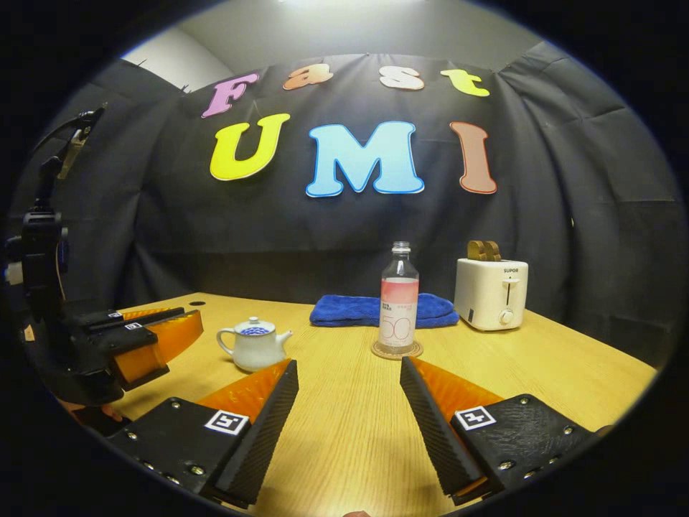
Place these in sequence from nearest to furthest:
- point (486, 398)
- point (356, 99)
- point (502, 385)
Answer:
point (486, 398) < point (502, 385) < point (356, 99)

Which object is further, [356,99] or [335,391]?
[356,99]

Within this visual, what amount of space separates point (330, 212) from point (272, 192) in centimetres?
21.0

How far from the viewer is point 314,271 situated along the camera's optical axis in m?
0.673

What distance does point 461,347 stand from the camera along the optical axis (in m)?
0.337

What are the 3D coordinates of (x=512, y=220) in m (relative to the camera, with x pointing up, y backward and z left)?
(0.148, -0.599, -0.562)

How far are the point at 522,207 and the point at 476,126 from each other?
0.390m

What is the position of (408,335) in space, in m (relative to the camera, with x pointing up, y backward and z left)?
(-0.137, -0.329, -0.100)

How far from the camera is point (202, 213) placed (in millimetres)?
700

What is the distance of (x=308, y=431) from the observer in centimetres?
15.8

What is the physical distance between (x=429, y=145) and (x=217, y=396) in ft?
2.727

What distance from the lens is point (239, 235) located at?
2.282ft

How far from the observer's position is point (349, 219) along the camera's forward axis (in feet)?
2.152

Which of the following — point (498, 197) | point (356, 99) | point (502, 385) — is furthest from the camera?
point (356, 99)

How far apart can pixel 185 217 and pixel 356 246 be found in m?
0.643

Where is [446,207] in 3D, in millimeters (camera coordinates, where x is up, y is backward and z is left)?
(178, -627, -308)

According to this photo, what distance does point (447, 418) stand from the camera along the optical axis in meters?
0.066

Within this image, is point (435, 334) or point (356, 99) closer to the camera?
point (435, 334)

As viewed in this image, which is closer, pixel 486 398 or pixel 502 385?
pixel 486 398

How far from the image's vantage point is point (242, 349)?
264mm

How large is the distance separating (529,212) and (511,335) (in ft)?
1.765

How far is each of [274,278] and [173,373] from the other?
487 millimetres

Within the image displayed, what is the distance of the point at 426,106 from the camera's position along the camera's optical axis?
64.3 centimetres
